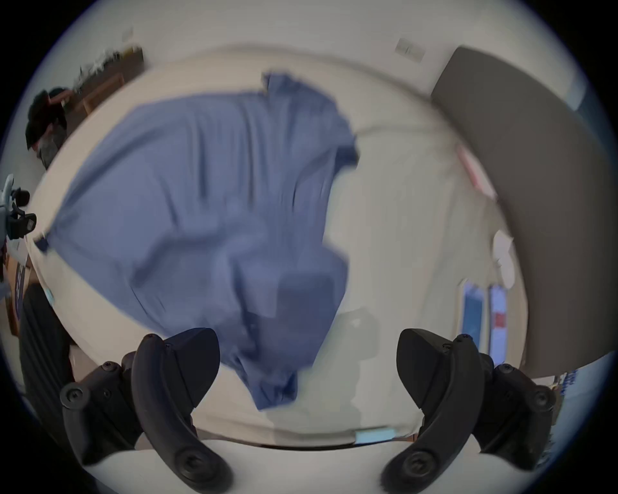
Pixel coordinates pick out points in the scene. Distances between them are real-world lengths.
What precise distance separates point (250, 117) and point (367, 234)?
0.289 meters

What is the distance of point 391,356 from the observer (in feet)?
0.590

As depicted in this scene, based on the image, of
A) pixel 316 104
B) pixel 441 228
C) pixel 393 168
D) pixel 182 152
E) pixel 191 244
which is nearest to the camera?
pixel 191 244

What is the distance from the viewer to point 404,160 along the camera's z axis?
0.309 m

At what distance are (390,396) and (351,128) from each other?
44.8 cm

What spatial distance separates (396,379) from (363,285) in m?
0.132

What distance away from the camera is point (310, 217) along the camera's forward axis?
0.219m

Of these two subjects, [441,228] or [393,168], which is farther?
[393,168]

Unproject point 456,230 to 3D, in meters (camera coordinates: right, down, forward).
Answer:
(0.283, -0.033, 0.275)

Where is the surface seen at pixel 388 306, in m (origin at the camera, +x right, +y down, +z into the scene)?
(0.096, 0.072, 0.200)

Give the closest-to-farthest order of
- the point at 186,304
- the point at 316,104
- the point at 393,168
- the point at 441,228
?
the point at 186,304 → the point at 441,228 → the point at 393,168 → the point at 316,104

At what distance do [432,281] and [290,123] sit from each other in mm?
350

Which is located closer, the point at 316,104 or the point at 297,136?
the point at 297,136

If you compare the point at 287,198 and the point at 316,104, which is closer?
the point at 287,198

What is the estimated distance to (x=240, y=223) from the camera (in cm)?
20.0

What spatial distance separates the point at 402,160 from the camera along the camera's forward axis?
0.308 meters

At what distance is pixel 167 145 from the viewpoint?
0.218 m

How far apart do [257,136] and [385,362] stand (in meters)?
0.367

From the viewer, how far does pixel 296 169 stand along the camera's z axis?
0.792 feet

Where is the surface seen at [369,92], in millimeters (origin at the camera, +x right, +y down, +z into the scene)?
(201, -511, 437)

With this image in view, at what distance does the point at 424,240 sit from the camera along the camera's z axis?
245 mm

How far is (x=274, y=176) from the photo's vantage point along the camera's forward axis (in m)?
0.230

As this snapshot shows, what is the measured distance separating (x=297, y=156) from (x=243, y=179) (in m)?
0.088
